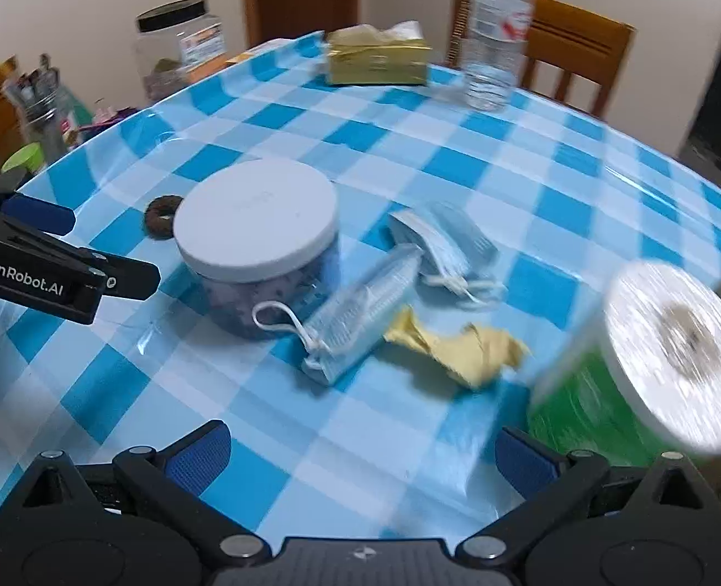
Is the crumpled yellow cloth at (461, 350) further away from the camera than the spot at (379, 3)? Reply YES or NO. NO
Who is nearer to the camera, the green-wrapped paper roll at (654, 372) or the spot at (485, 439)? the green-wrapped paper roll at (654, 372)
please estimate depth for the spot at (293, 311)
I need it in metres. 0.243 m
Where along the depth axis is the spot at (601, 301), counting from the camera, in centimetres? 16.3 cm
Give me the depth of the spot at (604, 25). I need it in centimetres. 59.7 cm
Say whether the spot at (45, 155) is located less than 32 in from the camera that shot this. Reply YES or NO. YES
